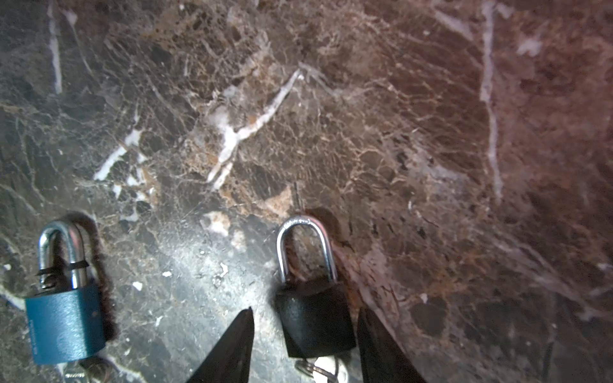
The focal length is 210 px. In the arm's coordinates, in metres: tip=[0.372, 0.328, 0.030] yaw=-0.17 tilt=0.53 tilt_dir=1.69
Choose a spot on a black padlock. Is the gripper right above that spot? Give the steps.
Black padlock: pixel (315, 318)
Where the gripper would land: (301, 321)
Error right in the picture ~ 0.006 m
Error up in the picture ~ 0.002 m
Picture right, in the arm's axes = (cos(yaw), sin(yaw)) = (cos(-0.17), sin(-0.17)) = (0.986, -0.169)
Picture up, in the arm's axes = (-sin(yaw), cos(yaw)) = (0.169, 0.986)
Move = error right * picture right + error up * picture up = 0.006 * (0.986, -0.169) + 0.002 * (0.169, 0.986) = (0.006, 0.001) m
New position = tip + move = (0.372, 0.328) + (0.006, 0.001) = (0.378, 0.329) m
Distance to move = sqrt(0.006**2 + 0.001**2) = 0.006 m
Lined up (within 0.02 m)? 0.006 < 0.02, so yes
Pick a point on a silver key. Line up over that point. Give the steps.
Silver key: pixel (326, 369)
Where the gripper would land: (301, 321)
Error right in the picture ~ 0.010 m
Error up in the picture ~ -0.028 m
Picture right, in the arm's axes = (cos(yaw), sin(yaw)) = (cos(-0.17), sin(-0.17)) = (0.986, -0.169)
Picture up, in the arm's axes = (-sin(yaw), cos(yaw)) = (0.169, 0.986)
Move = error right * picture right + error up * picture up = 0.010 * (0.986, -0.169) + (-0.028) * (0.169, 0.986) = (0.005, -0.029) m
New position = tip + move = (0.372, 0.328) + (0.005, -0.029) = (0.377, 0.299) m
Distance to move = sqrt(0.005**2 + (-0.029)**2) = 0.029 m
Lined up to begin with (within 0.02 m)? 0.029 >= 0.02, so no
